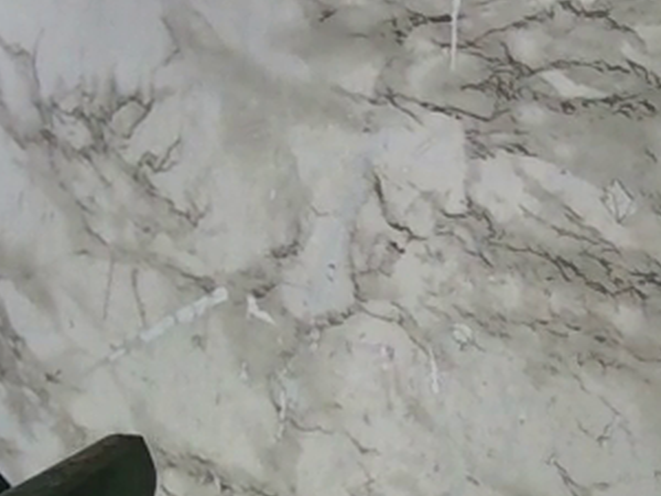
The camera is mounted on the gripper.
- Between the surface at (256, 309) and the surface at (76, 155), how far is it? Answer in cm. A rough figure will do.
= 14
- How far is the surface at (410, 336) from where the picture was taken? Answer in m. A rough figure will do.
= 0.32
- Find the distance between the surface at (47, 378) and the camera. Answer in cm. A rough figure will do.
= 48
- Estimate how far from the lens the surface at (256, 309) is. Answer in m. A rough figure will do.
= 0.37
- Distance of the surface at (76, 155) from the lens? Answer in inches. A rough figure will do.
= 18
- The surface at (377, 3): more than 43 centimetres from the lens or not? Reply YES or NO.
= NO
